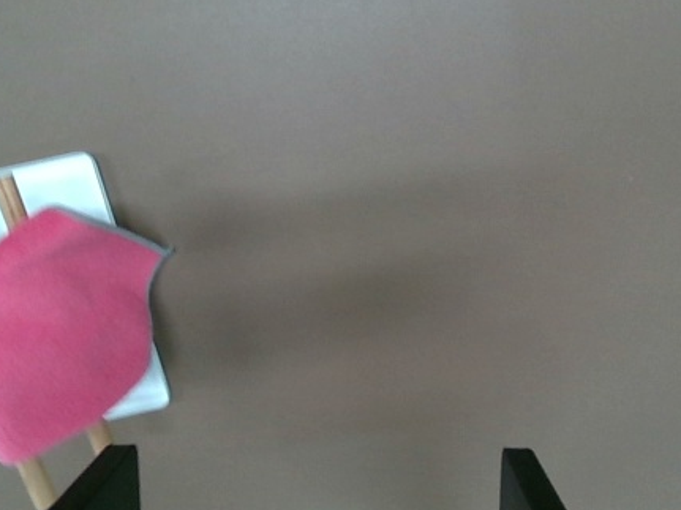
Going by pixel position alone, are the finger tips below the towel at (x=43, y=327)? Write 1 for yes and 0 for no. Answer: 1.
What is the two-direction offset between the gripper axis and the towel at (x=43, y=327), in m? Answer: Left: 0.218 metres, down: 0.035 metres.
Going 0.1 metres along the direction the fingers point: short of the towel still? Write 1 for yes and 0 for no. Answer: 1
